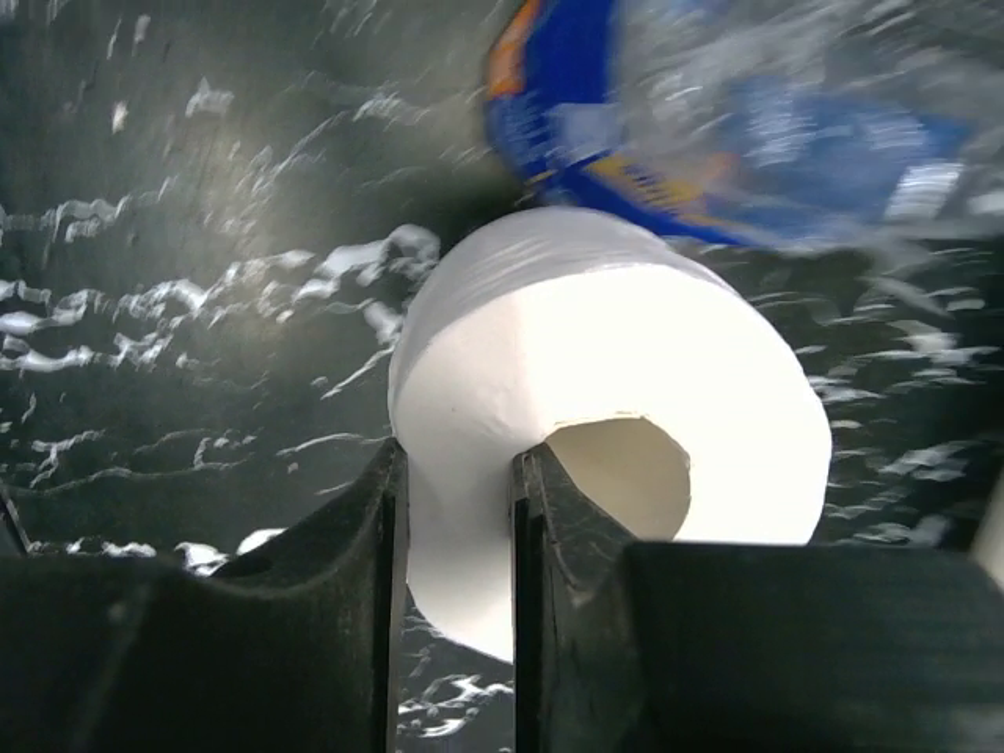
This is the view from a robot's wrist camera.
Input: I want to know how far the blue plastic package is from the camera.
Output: 11.1 in.
